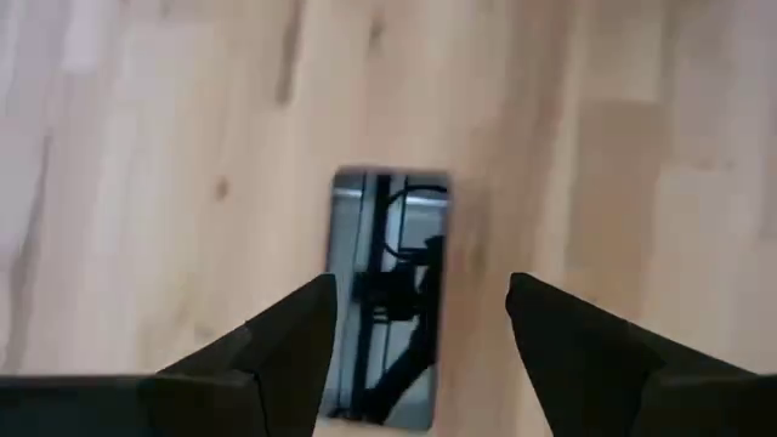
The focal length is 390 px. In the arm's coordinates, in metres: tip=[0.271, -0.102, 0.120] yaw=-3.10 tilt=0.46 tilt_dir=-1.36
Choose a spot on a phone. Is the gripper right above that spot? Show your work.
Phone: pixel (386, 291)
Where the gripper would land: (428, 276)
Offset right in the image ~ -0.024 m
Offset up in the image ~ -0.009 m
Image right, in the arm's axes = (cos(yaw), sin(yaw)) = (cos(-3.10), sin(-3.10)) = (-0.999, -0.042)
Image up, in the arm's axes = (-sin(yaw), cos(yaw)) = (0.042, -0.999)
Move = offset right * image right + offset up * image up = -0.024 * (-0.999, -0.042) + (-0.009) * (0.042, -0.999) = (0.024, 0.010) m
New position = tip + move = (0.271, -0.102) + (0.024, 0.010) = (0.295, -0.092) m
Length of the move = sqrt(0.024**2 + 0.010**2) = 0.026 m
Lined up (within 0.02 m)? 0.026 >= 0.02, so no
